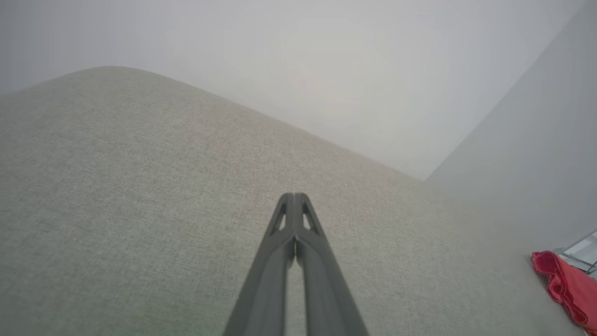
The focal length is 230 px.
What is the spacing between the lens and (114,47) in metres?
0.584

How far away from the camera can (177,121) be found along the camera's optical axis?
0.324 m

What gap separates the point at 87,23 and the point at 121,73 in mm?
333

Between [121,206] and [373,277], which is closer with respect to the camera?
[121,206]

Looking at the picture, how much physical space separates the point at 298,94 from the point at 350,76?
146mm

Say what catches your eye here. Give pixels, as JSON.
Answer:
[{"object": "garment", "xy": [566, 287]}]

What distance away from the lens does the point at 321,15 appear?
53.9cm

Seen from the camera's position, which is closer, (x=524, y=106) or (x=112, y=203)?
(x=112, y=203)

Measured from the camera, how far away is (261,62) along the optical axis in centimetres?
60.1

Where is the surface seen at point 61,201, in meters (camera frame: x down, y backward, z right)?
(0.034, -0.179, -0.195)

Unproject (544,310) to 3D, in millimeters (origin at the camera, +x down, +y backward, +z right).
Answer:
(229, -321, 376)

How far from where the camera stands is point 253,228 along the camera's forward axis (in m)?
0.228

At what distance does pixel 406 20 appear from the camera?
1.763 ft

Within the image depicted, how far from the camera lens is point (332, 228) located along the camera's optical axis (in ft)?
0.881

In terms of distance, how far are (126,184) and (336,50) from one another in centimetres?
54.3

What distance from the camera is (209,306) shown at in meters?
0.166

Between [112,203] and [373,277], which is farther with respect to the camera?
[373,277]

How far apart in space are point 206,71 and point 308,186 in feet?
1.599
